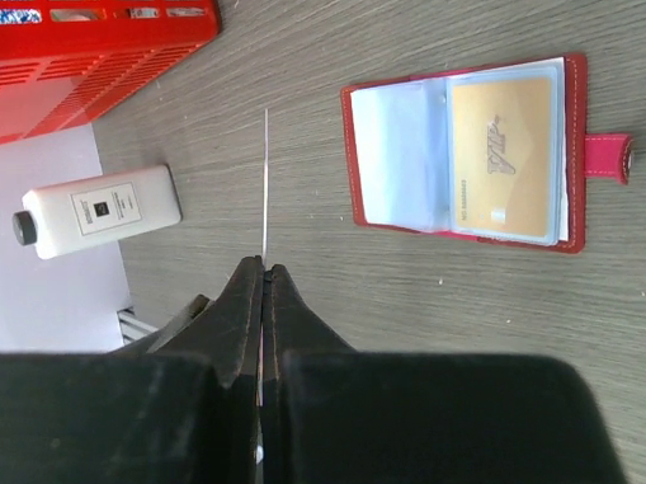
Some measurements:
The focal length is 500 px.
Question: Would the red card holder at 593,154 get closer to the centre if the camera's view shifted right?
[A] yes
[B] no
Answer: [A] yes

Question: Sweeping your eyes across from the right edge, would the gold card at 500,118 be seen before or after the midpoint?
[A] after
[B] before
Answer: [B] before

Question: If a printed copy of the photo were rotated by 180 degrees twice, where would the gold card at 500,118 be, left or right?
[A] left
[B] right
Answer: [B] right

